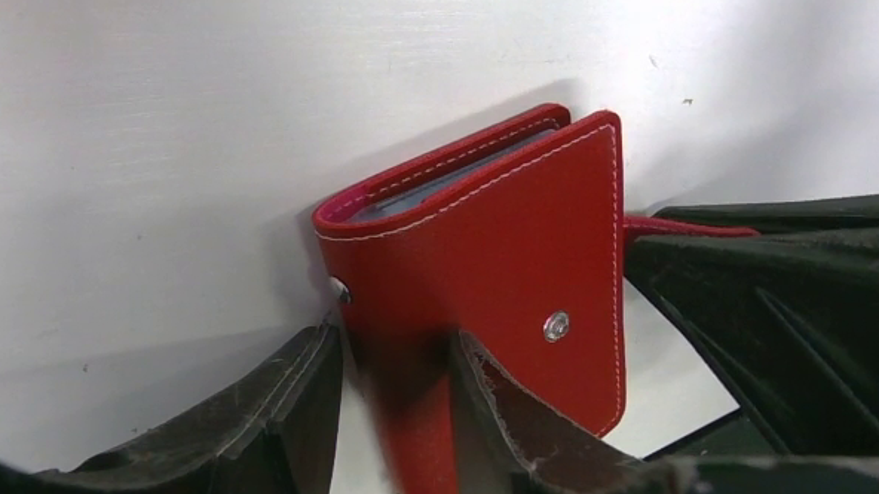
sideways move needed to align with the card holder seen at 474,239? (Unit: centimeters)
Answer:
right by 1.8
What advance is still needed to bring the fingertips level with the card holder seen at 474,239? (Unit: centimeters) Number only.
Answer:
1.3
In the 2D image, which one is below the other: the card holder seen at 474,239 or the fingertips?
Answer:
the fingertips
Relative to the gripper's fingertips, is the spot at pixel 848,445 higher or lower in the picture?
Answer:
lower
